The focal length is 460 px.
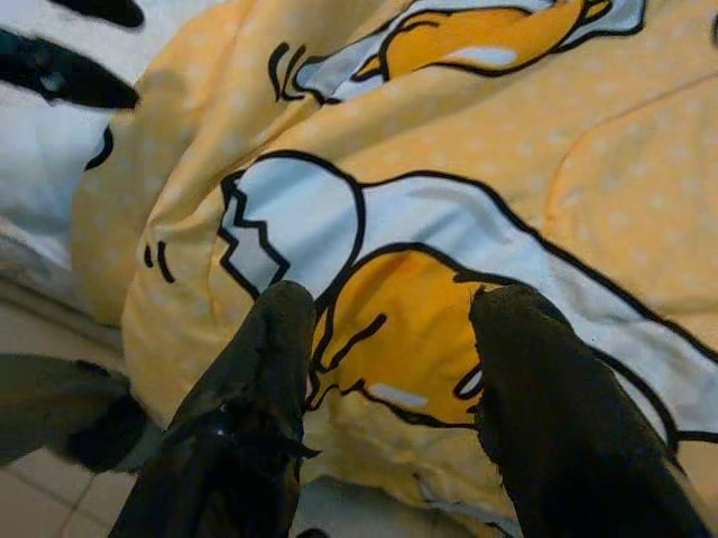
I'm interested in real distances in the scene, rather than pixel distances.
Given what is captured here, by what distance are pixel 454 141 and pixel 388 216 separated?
0.071 meters

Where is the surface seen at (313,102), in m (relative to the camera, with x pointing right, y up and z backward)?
(-0.027, 0.110, -0.298)

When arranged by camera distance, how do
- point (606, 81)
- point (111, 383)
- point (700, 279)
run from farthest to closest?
1. point (111, 383)
2. point (606, 81)
3. point (700, 279)

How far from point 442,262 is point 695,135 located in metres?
0.197

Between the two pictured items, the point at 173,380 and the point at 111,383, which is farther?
the point at 111,383

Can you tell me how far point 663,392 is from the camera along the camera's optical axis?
243 mm

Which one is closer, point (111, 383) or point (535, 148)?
point (535, 148)

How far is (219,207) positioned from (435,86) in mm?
160

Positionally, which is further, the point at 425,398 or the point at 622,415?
the point at 425,398

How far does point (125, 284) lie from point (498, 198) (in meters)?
0.265

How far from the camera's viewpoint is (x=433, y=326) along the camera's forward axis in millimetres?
254

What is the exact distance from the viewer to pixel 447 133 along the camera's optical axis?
0.943 feet

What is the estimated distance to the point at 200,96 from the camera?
309 millimetres

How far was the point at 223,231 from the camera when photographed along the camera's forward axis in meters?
0.273

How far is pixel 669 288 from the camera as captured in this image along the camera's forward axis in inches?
9.87

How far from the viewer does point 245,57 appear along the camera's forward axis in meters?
0.276

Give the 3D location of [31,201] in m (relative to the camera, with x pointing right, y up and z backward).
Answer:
(-0.249, 0.052, -0.347)

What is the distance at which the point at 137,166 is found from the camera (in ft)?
0.983

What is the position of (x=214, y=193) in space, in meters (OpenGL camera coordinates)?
(-0.084, 0.045, -0.270)

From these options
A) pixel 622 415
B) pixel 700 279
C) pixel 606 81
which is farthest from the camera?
pixel 606 81

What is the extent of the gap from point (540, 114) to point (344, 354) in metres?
0.202

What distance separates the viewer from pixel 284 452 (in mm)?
68

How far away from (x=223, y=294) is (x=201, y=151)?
86 millimetres
